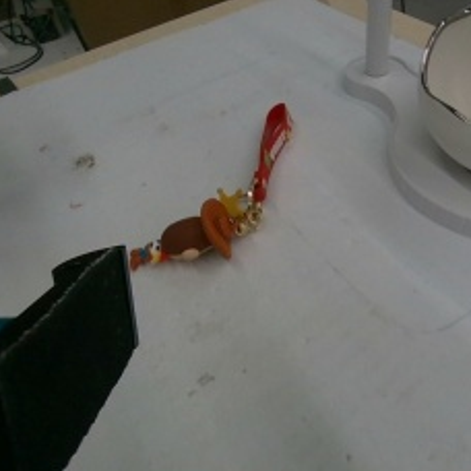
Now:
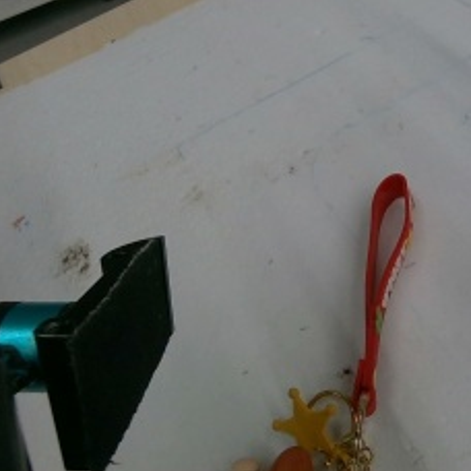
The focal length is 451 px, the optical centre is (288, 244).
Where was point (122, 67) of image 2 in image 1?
[112, 71]
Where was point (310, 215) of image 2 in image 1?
[234, 132]
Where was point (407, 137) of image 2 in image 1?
[292, 95]
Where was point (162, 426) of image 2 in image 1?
[145, 224]
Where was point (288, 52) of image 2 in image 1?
[222, 61]
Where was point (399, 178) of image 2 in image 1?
[283, 104]
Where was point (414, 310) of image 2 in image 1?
[290, 165]
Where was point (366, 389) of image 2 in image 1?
[261, 188]
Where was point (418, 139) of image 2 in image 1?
[298, 96]
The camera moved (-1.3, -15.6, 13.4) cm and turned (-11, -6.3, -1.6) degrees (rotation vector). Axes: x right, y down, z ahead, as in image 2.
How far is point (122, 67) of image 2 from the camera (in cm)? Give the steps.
Same point in image 1: (112, 71)
Lens distortion: small
Without the rotation = (112, 71) rotated by (11, 6.3, 1.6) degrees = (159, -33)
Disparity in y = -33 − 67 = -100 px
Pixels from centre = -33 − 244 = -277 px
Depth = (focal length × move down − pixels from centre × move ahead) ÷ disparity = (451 × (-15.6) − (-277) × 13.4) ÷ (-100) = (-7035.6 − (-3711.8)) ÷ (-100) = -3323.8 ÷ (-100) = 33.2 cm
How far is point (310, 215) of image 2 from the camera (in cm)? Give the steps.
Same point in image 1: (234, 132)
Lens distortion: small
Without the rotation = (234, 132) rotated by (11, 6.3, 1.6) degrees = (287, 34)
Disparity in y = 34 − 215 = -181 px
Pixels from centre = 34 − 244 = -210 px
Depth = (focal length × move down − pixels from centre × move ahead) ÷ disparity = (451 × (-15.6) − (-210) × 13.4) ÷ (-181) = (-7035.6 − (-2814)) ÷ (-181) = -4221.6 ÷ (-181) = 23.3 cm
